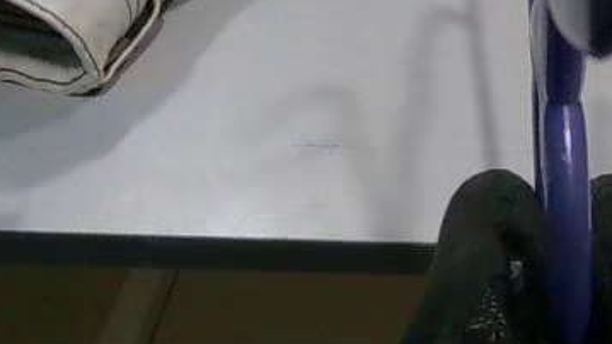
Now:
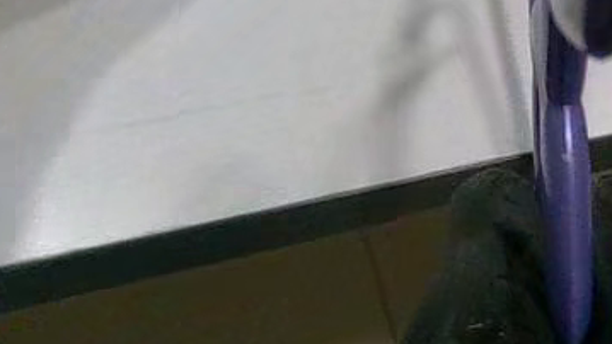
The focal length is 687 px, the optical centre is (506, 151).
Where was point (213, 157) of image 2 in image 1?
hidden
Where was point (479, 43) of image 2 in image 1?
out of view
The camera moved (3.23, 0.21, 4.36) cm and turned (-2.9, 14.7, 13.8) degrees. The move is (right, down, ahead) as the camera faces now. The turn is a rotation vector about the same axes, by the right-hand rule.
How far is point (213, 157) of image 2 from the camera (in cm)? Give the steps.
Same point in image 1: hidden, so can't triangulate
Depth by eye ≈ 17.7 cm
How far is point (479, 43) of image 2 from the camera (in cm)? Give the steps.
Same point in image 1: out of view, so can't triangulate
Depth by eye ≈ 21.3 cm
